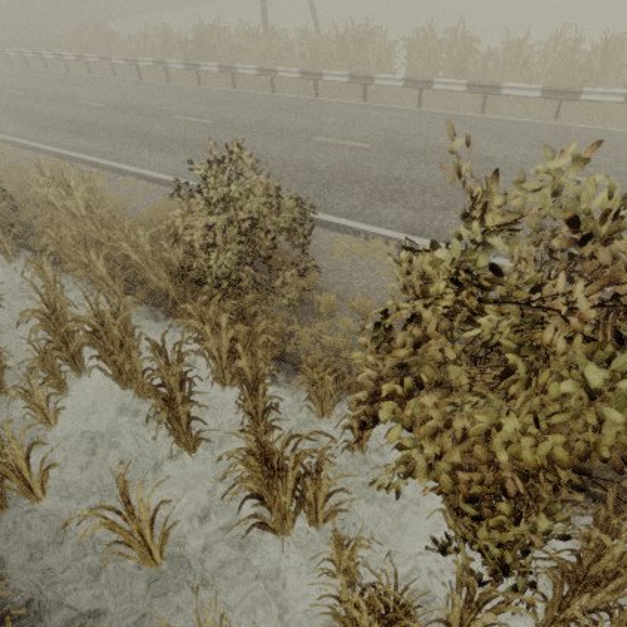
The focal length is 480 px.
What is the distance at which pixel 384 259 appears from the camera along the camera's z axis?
9.52 metres

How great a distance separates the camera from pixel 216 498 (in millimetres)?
5849

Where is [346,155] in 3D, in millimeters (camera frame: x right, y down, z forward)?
(812, -3996, 13131)

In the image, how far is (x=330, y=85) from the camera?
1950cm

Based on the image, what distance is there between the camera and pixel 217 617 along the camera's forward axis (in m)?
4.66

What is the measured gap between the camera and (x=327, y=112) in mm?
16308

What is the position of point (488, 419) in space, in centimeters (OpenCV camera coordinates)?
(133, 83, 366)

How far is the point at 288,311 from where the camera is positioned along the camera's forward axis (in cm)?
839

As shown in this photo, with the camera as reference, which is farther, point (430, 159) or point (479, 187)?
point (430, 159)

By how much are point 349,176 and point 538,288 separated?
9.19m

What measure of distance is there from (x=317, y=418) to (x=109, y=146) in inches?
503

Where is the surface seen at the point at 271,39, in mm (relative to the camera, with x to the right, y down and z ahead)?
(-1700, -10179, 19529)

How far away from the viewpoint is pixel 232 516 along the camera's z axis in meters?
5.64

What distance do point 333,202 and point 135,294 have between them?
4838 mm

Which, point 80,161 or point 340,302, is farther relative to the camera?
point 80,161

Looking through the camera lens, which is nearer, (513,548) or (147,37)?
(513,548)

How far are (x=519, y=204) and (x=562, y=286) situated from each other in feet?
3.06

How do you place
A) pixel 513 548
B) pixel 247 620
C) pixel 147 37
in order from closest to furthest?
1. pixel 513 548
2. pixel 247 620
3. pixel 147 37

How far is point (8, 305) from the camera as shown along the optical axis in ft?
31.6

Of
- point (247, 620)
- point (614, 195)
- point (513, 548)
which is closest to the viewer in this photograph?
point (614, 195)

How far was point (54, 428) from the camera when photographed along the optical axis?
268 inches

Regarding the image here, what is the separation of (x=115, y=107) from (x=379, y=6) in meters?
25.8
